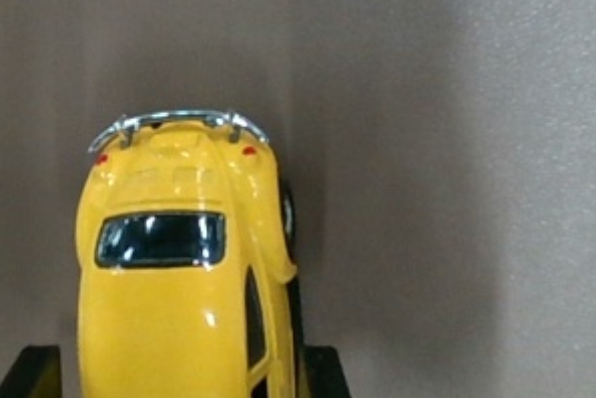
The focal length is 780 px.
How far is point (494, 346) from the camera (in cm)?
17.1
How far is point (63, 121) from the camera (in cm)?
18.7
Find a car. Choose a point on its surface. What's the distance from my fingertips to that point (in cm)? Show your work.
Where the fingertips would meet: pixel (178, 385), depth ≈ 16.4 cm
Car: pixel (191, 362), depth ≈ 14.8 cm
Forward = object depth - fingertip depth = 14.8 - 16.4 = -1.6 cm
Right of the fingertips ≈ 0.4 cm
Down from the fingertips ≈ -1.1 cm
Total distance = √(forward² + right² + down²) = √((-1.6)² + 0.4² + (-1.1)²) = 2.0 cm
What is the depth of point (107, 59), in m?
0.183
